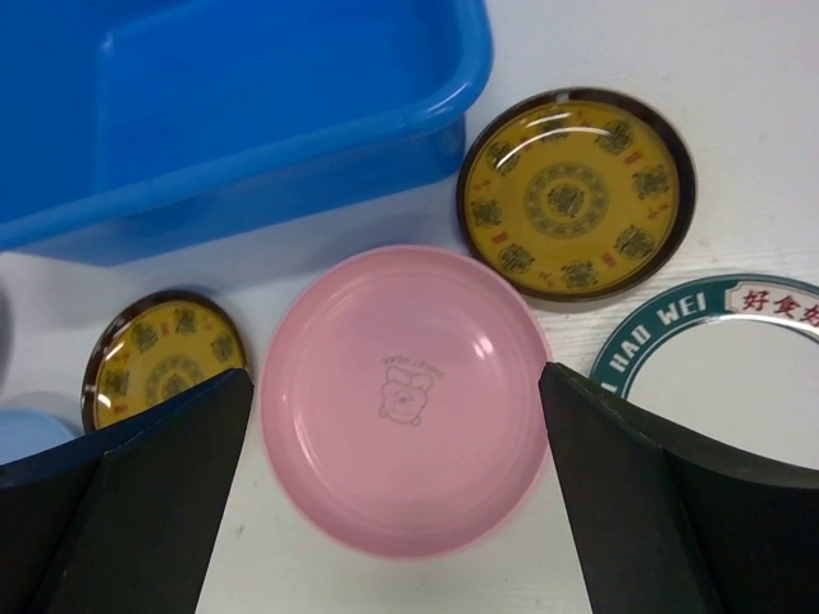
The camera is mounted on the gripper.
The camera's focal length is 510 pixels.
### Determine how far the end effector tips are from the pink plate at pixel (405, 431). [inches]
8.0

### How far does the TCP still need to travel forward to reach the level of the yellow-gold plate at pixel (172, 339)? [inches]
6.3

### gripper pushed 2 inches where it points... still short of the light blue plate at pixel (30, 431)? (Y/N)
Y

### Relative to my gripper, is the yellow-gold plate at pixel (172, 339) on the left or the right?
left

